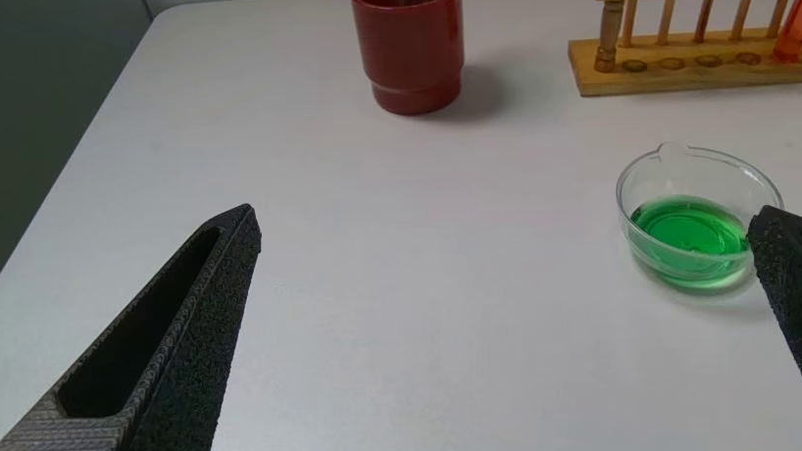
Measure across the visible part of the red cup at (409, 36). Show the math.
Physical span ≈ 7.3 cm
Opposite edges: (358, 38), (461, 36)
Span in pixels = √((461 − 358)² + (38 − 36)²) = 103 px
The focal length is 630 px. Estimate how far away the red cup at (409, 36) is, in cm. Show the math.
Depth = focal length × physical span ÷ span in pixels = 630 × 7.3 ÷ 103 = 44.7 cm
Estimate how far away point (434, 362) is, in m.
0.33
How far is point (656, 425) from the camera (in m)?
0.30
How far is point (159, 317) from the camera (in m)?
0.09
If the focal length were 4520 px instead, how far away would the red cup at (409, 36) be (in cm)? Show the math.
Depth = focal length × physical span ÷ span in pixels = 4520 × 7.3 ÷ 103 = 320.3 cm
